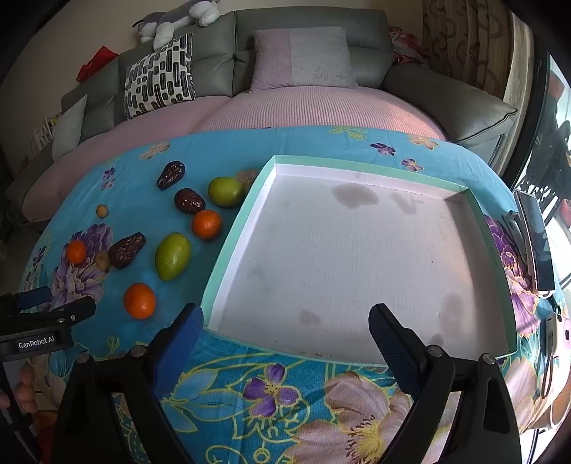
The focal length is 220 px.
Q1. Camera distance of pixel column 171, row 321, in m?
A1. About 0.179 meters.

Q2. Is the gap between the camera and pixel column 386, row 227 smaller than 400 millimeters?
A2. Yes.

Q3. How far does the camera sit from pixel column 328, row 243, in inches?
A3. About 8.7 inches.

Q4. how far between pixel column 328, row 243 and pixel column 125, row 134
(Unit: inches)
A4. About 34.1 inches.

